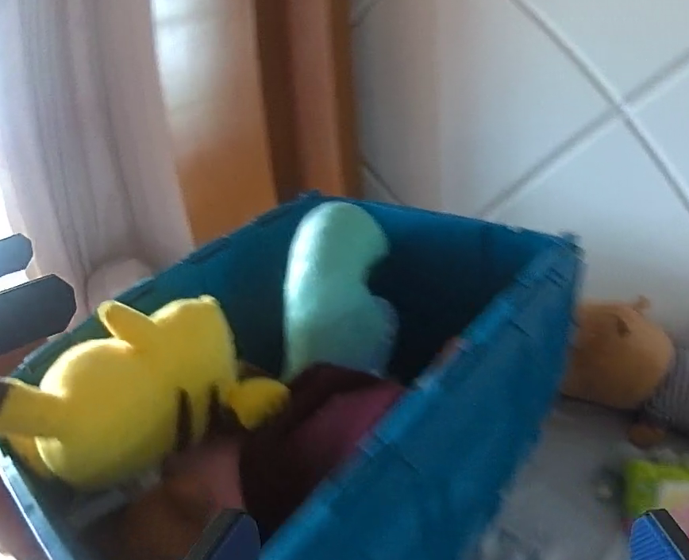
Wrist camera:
<question>Is the distance from the camera to the point at column 506, row 152 smaller than the distance from the camera to the point at column 395, row 420? Answer in JSON.</question>
<answer>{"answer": false}</answer>
<question>the depth at the point at column 166, row 214, in millimeters? Roughly is fine. Answer in JSON.</question>
<answer>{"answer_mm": 1437}</answer>
<question>Checking: how far is the point at column 133, row 324 from my camera right now, in millimeters? Roughly is fine. Answer in JSON.</question>
<answer>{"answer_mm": 404}</answer>
<question>How do the point at column 134, row 429 and the point at column 213, row 340 compare, which is closer to the camera? Answer in JSON.</question>
<answer>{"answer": "point at column 134, row 429"}</answer>
<question>Does the point at column 629, row 146 lie beyond 1100mm of the camera? Answer in JSON.</question>
<answer>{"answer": false}</answer>
<question>Length of the straight line joining the point at column 506, row 152 and the point at column 133, row 324, in millimeters? Roughly is fine. Answer in JSON.</question>
<answer>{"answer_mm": 605}</answer>
<question>Between the point at column 134, row 429 and the point at column 395, row 420, what's the distance, in millimeters? Roughly is fine. Answer in JSON.</question>
<answer>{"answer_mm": 230}</answer>
